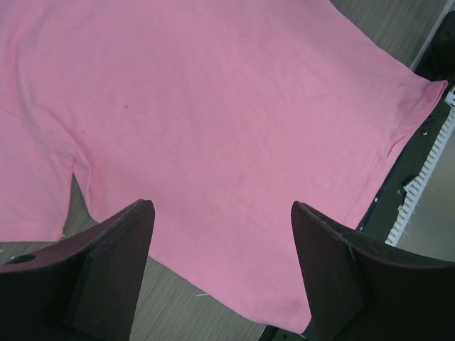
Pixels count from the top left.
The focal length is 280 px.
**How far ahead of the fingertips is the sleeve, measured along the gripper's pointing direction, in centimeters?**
12.5

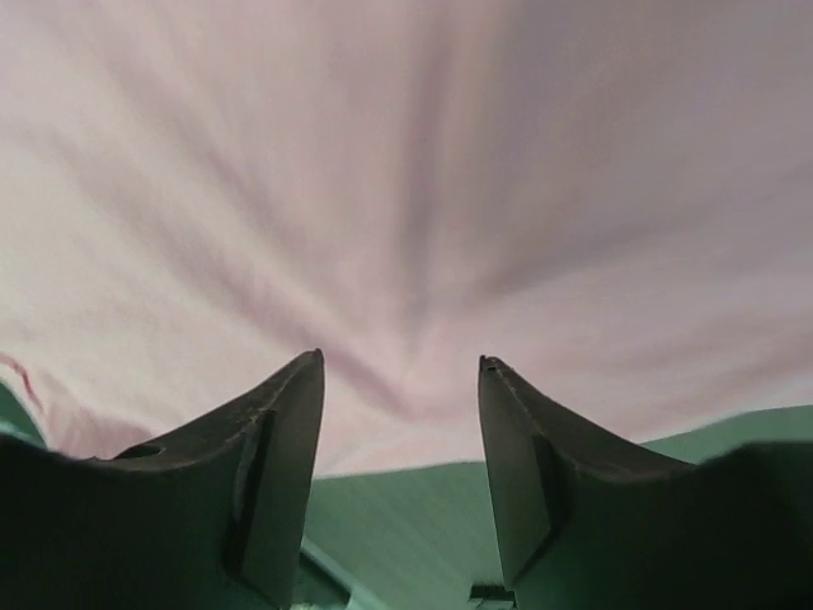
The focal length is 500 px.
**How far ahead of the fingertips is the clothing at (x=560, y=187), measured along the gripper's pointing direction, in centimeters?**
4.0

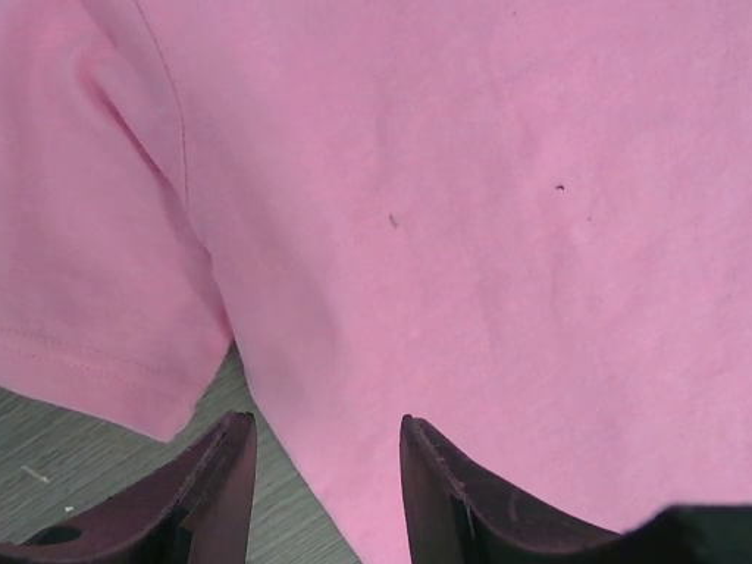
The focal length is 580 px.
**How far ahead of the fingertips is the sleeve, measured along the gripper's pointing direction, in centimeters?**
6.6

